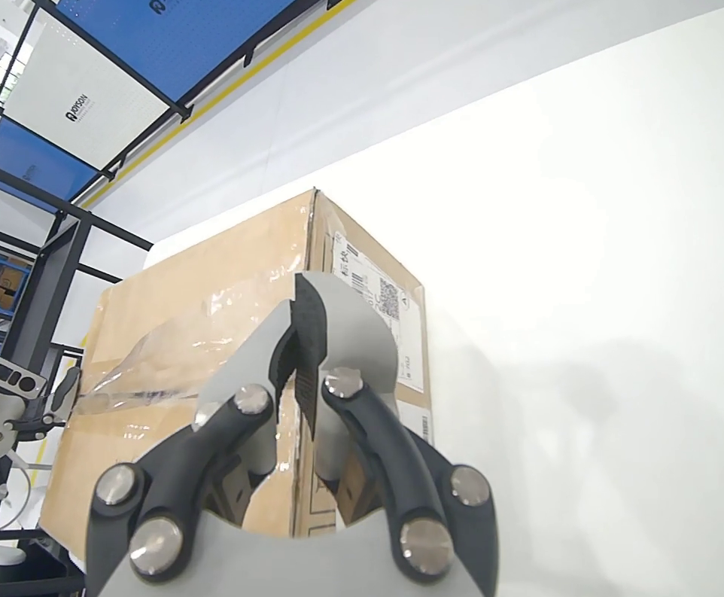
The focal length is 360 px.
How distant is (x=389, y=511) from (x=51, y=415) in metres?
0.397

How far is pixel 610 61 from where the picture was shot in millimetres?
309

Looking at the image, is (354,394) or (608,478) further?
(608,478)

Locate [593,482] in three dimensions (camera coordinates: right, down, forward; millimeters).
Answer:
(142, 114, 243)

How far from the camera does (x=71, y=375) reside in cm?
34.5

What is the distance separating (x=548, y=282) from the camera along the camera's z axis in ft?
0.950

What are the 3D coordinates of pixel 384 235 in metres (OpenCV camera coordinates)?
(0.023, -0.064, 0.386)

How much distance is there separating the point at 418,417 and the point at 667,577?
160 millimetres

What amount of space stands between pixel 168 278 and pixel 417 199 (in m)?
0.253

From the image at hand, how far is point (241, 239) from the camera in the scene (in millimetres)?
255

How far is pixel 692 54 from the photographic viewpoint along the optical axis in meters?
0.275

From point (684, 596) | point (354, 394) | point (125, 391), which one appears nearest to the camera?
point (354, 394)

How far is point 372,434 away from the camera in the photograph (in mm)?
78

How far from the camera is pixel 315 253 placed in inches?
8.68

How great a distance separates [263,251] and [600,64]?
1.087 ft

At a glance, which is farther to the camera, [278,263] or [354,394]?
[278,263]

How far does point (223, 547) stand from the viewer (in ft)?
0.186
